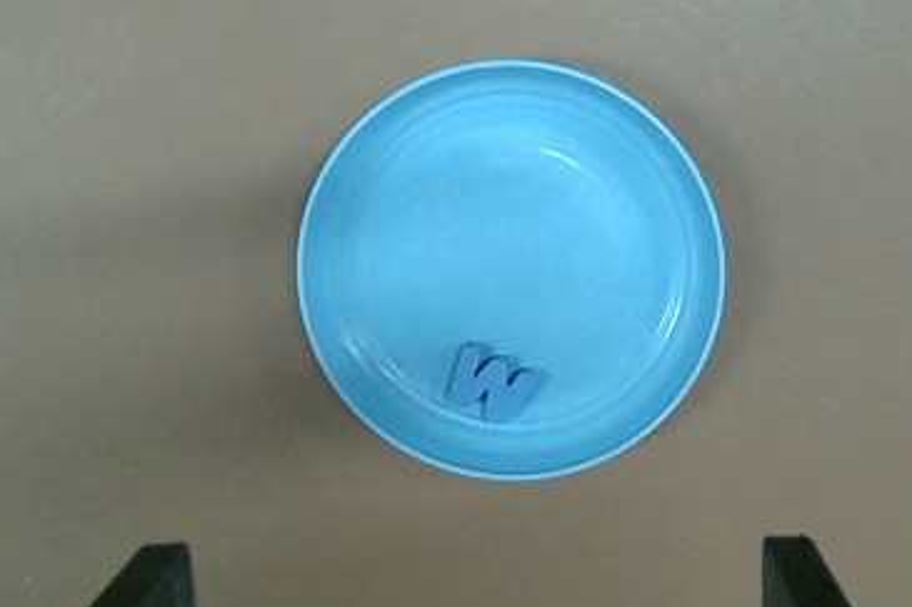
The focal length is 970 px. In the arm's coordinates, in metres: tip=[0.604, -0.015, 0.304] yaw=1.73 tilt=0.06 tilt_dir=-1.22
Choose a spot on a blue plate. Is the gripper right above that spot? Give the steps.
Blue plate: pixel (508, 258)
Where the gripper would land: (550, 246)
Error right in the image ≈ -0.020 m
Error up in the image ≈ -0.006 m
Image right, in the arm's axes = (cos(yaw), sin(yaw)) = (cos(1.73), sin(1.73)) = (-0.159, 0.987)
Image up, in the arm's axes = (-sin(yaw), cos(yaw)) = (-0.987, -0.159)
Move = error right × image right + error up × image up = -0.020 × (-0.159, 0.987) + (-0.006) × (-0.987, -0.159) = (0.009, -0.019) m
Target = tip + move = (0.604, -0.015) + (0.009, -0.019) = (0.613, -0.034) m
Distance to move = √(0.009² + (-0.019)²) = 0.021 m
Lined up (within 0.02 m)? 0.021 ≥ 0.02, so no
